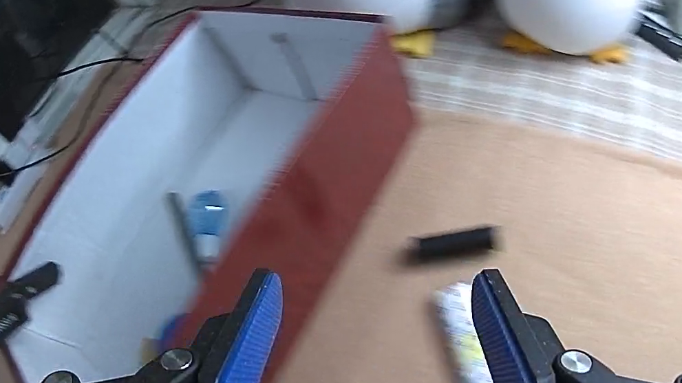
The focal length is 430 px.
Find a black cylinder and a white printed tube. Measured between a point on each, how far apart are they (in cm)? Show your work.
Black cylinder: pixel (453, 243), depth: about 24.9 cm
White printed tube: pixel (463, 351), depth: about 21.5 cm
Difference across the image: about 5.6 cm
Depth difference = 24.9 - 21.5 = 3.4 cm
Distance = sqrt(difference across the image^2 + depth difference^2) = sqrt(5.6^2 + 3.4^2) = 6.6 cm
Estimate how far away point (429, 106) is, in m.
0.33
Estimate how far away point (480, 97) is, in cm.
32.4
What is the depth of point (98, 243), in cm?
29.5
